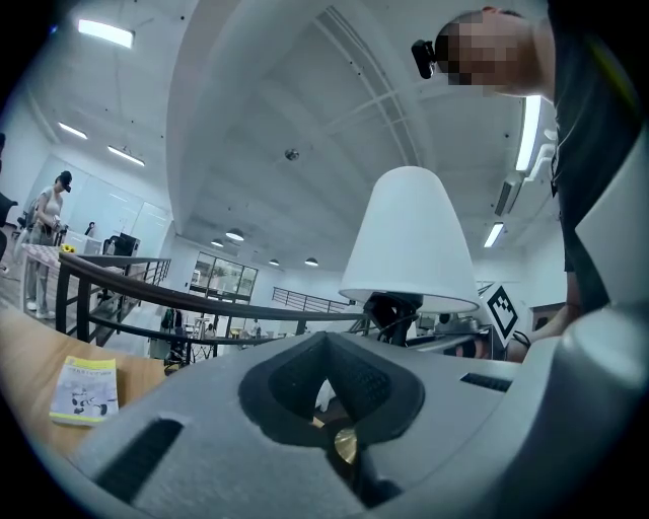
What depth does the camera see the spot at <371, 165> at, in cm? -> 265.2 cm
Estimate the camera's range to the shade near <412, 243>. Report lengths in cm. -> 12.4 cm
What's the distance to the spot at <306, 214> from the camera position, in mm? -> 4530 mm
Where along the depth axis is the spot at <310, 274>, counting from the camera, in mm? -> 6851 mm
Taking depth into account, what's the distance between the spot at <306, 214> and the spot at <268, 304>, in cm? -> 476.1 cm
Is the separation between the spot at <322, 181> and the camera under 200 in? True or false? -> true
